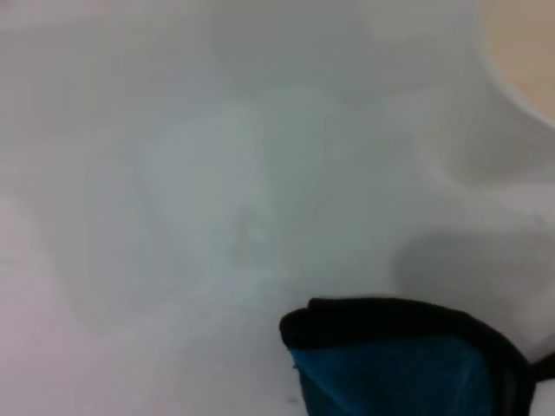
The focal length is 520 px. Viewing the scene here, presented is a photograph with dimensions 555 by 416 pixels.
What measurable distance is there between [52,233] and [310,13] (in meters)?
0.179

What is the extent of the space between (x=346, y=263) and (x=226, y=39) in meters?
0.134

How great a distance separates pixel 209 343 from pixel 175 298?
29mm

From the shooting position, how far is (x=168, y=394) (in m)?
0.267

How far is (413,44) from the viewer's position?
0.879 ft

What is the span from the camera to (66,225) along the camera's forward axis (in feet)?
0.923

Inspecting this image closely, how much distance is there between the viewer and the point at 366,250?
0.261m

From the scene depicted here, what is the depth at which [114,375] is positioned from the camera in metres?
0.271

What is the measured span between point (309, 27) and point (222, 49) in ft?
0.154

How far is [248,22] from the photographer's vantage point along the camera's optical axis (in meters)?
0.279

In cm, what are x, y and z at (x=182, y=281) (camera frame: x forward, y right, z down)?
(27.1, -5.2, 3.7)

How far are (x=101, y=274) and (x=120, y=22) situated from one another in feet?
0.448

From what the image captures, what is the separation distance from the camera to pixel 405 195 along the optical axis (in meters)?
0.262

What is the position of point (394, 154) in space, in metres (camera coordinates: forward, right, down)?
(0.264, 0.056, -0.027)

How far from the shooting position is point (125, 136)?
281 millimetres

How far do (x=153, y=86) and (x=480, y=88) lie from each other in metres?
0.168

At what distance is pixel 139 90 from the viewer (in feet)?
0.928

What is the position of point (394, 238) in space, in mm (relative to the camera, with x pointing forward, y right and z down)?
(260, 55, 15)
